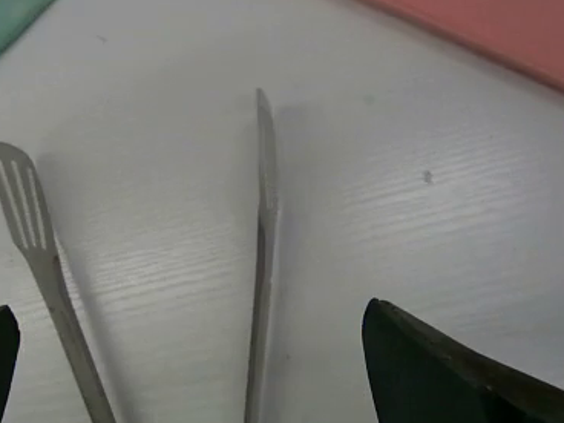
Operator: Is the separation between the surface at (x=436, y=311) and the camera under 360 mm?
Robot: Yep
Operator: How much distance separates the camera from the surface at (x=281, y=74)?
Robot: About 300 mm
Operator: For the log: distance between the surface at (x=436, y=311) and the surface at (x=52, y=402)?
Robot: About 189 mm
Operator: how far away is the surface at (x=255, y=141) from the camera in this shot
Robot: About 296 mm
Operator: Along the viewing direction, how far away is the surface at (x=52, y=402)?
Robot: About 286 mm
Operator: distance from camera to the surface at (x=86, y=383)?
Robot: About 285 mm
